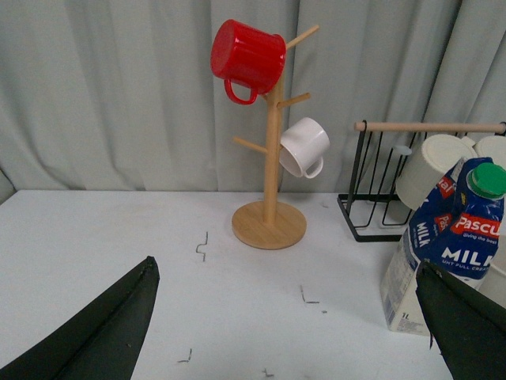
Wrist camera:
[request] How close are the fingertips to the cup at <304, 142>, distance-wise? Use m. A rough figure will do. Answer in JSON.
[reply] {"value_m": 0.39}
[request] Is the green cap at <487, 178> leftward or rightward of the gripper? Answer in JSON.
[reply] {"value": "right"}
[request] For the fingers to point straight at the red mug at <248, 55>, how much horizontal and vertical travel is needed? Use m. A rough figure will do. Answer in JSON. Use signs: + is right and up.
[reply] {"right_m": -0.01, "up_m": 0.03}
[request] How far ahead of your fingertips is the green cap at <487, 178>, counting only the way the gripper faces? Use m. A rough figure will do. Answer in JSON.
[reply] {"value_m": 0.16}
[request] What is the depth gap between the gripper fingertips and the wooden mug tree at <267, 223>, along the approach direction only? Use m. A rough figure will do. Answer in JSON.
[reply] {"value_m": 0.36}
